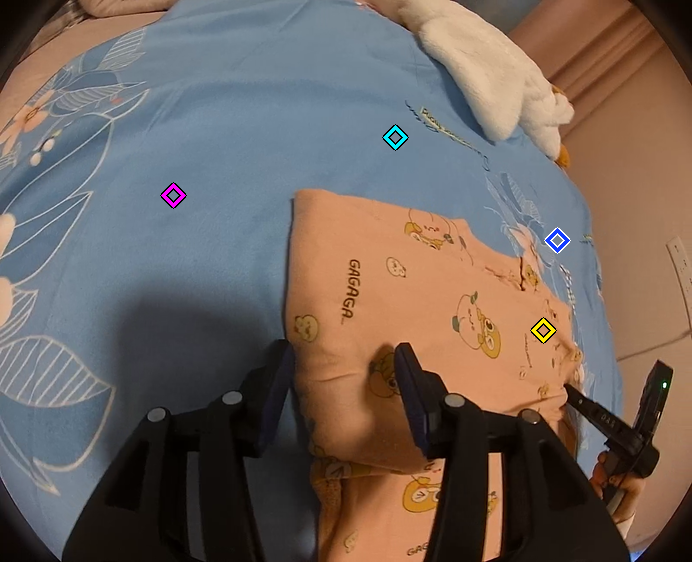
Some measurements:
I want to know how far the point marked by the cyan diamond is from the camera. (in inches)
About 8.8 inches.
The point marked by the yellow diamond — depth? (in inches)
Looks like 8.5 inches.
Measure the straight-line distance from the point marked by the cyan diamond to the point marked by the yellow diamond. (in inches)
It's about 9.6 inches.
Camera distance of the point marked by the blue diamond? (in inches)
14.3 inches, roughly.
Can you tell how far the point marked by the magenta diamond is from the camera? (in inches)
Approximately 4.3 inches.
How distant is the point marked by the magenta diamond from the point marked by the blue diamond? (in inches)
Straight line: 21.0 inches.
